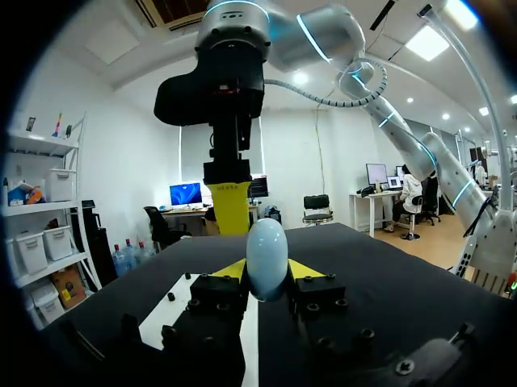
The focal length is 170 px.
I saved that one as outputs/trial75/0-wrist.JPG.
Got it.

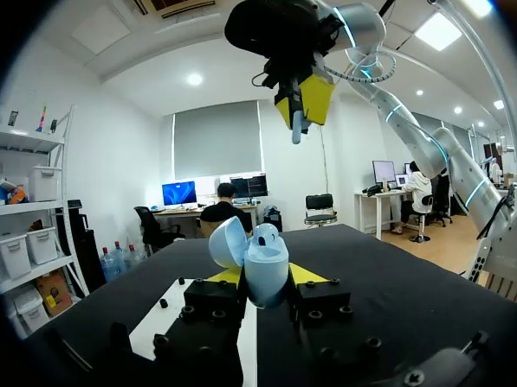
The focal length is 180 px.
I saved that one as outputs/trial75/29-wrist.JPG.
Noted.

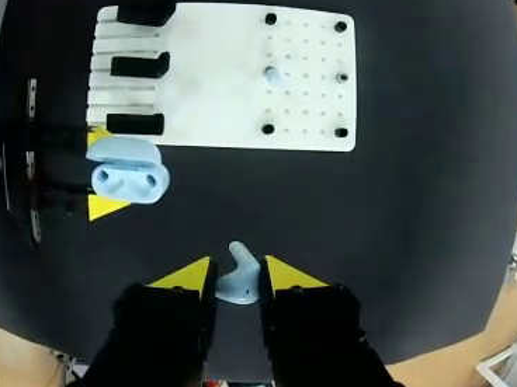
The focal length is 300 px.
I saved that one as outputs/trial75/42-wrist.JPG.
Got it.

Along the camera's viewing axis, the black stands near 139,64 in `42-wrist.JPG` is 26 cm out.
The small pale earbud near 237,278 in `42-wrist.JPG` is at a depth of 10 cm.
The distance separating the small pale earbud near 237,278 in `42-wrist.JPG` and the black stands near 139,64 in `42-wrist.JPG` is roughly 25 cm.
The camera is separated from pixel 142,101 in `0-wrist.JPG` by 175 cm.
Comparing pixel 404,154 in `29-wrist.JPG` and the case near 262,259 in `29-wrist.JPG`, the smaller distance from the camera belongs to the case near 262,259 in `29-wrist.JPG`.
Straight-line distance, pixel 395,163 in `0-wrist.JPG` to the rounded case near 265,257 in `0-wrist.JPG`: 364 cm.
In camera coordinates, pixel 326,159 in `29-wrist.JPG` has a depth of 275 cm.
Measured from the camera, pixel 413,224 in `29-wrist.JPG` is 215 cm away.
